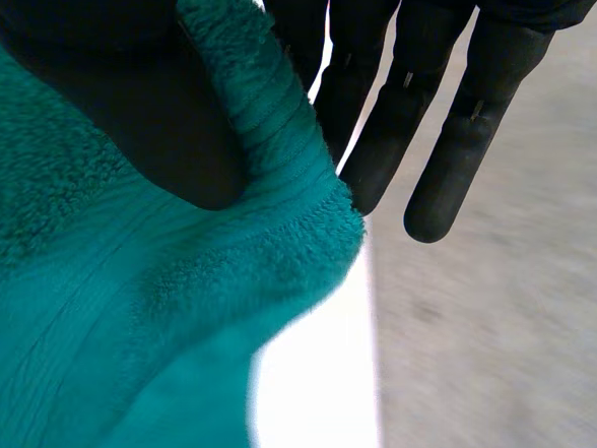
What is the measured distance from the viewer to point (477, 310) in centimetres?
45.6

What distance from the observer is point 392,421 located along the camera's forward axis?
471 mm

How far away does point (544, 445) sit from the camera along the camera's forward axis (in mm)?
391

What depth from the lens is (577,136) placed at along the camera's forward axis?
1.475ft

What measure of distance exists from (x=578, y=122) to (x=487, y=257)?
0.610 feet

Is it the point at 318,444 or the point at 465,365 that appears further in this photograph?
the point at 465,365

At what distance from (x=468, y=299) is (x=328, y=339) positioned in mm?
186

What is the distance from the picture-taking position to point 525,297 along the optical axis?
434 millimetres

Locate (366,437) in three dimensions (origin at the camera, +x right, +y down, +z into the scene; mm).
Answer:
(75, 236, 438)

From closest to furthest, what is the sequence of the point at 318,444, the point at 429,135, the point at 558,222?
the point at 318,444 → the point at 558,222 → the point at 429,135

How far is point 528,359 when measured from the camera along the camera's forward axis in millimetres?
418

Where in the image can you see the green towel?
(135,294)

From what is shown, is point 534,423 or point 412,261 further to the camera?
point 412,261

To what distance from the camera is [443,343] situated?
466 mm

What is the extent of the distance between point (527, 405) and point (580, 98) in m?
0.35

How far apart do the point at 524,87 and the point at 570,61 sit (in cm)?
5.5

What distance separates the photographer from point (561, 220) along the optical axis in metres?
0.44

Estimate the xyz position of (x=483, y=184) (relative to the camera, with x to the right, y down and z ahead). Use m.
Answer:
(0.229, -0.049, 0.490)
